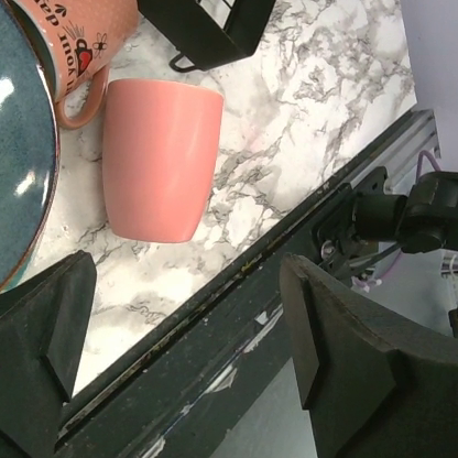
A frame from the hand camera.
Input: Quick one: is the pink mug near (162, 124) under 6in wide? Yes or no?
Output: Yes.
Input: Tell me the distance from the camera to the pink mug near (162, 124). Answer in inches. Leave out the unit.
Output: 10.7
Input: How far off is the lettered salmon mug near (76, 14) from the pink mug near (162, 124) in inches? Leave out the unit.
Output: 3.1
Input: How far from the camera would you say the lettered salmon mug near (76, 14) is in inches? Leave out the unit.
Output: 9.3
